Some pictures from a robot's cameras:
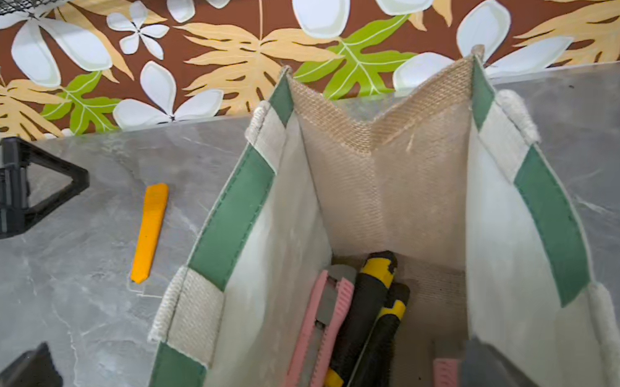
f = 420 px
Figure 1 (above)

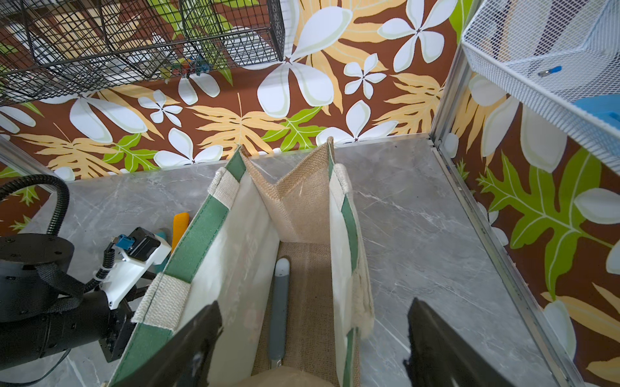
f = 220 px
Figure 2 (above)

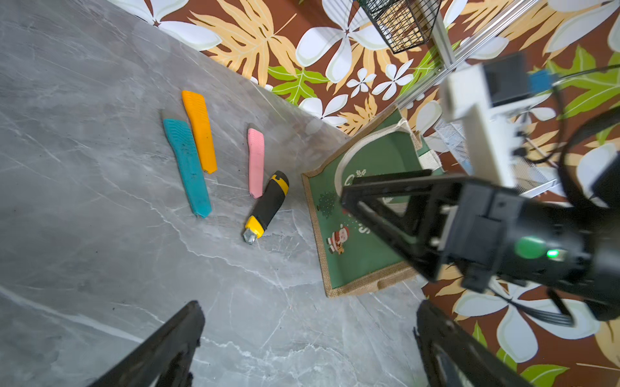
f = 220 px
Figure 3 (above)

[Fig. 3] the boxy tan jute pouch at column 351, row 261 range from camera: 375 millimeters
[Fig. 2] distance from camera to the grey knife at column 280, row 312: 366 millimeters
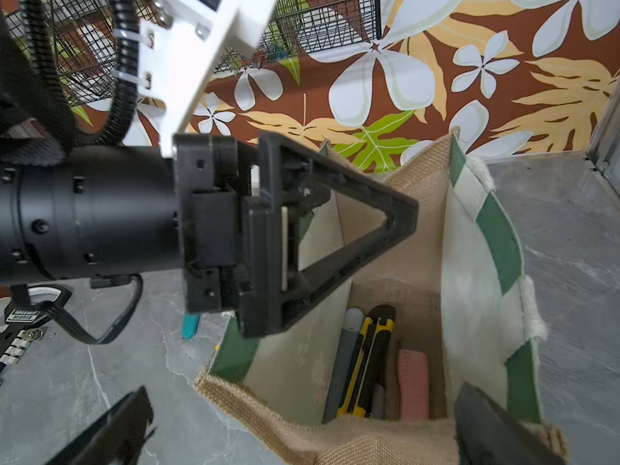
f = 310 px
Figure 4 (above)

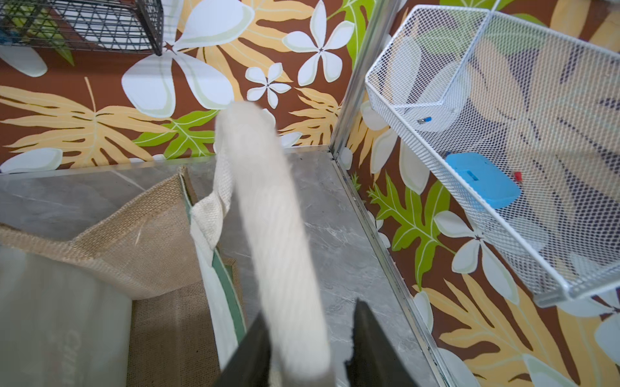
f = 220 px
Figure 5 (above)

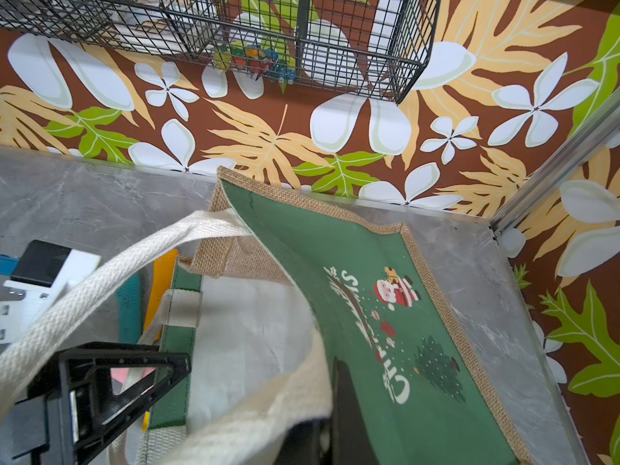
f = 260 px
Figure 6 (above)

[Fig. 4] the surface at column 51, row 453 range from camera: 400 millimeters
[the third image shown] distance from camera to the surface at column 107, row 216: 220 millimeters
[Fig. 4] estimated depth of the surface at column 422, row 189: 301 millimeters
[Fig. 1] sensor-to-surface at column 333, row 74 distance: 653 millimeters
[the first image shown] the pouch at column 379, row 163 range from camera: 297 millimeters
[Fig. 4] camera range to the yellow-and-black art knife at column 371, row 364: 366 millimeters
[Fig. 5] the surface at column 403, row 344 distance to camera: 376 millimeters
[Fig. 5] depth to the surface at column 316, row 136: 625 millimeters
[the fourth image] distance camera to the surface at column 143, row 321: 517 millimeters
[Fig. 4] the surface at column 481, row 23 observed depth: 480 millimeters
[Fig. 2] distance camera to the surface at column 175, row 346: 71 millimeters
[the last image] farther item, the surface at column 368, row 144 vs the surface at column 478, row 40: The surface at column 368, row 144
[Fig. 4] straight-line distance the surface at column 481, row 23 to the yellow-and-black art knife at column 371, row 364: 492 millimeters
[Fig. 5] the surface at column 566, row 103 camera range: 216 millimeters
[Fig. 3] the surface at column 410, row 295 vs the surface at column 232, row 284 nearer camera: The surface at column 232, row 284
